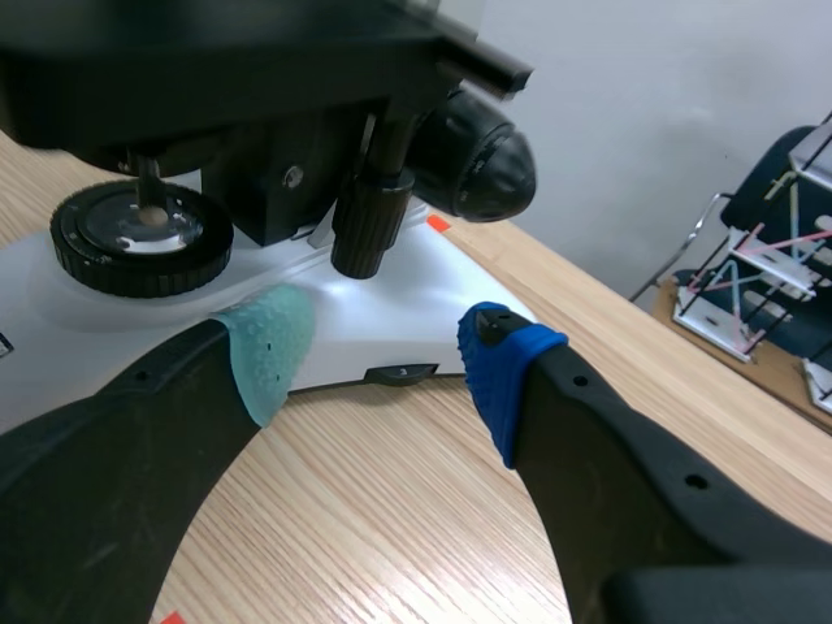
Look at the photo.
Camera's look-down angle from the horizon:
40 degrees
